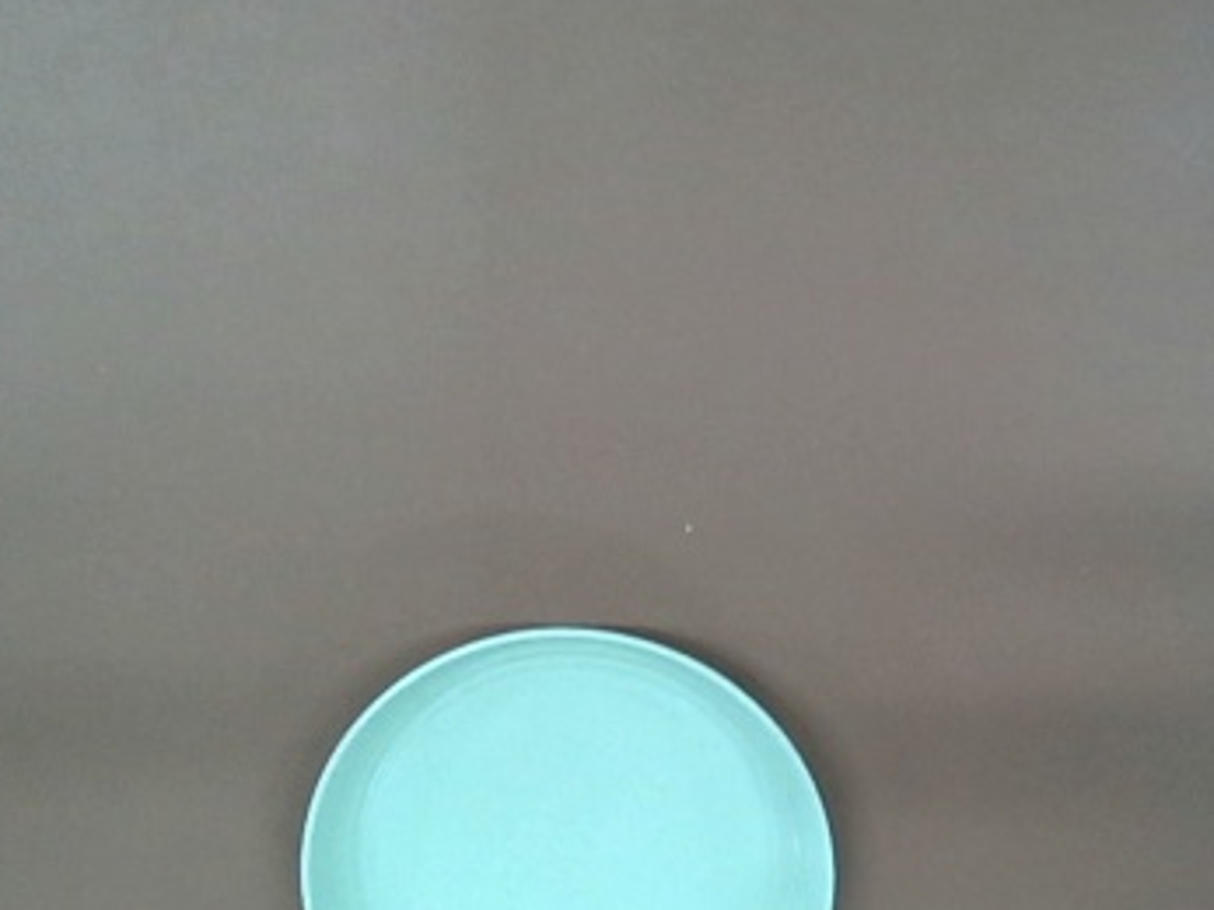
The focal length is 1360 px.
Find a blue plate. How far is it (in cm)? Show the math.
Location: (565, 834)
Edge pixels: (302, 873), (830, 873)
Size in pixels = 830 - 302 = 528 px
Physical size ≈ 19.7 cm
Depth = focal length × physical size / size in pixels = 1360 × 19.7 / 528 = 50.7 cm
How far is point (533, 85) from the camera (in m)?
0.471
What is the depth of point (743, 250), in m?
0.483
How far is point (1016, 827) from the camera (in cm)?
52.9
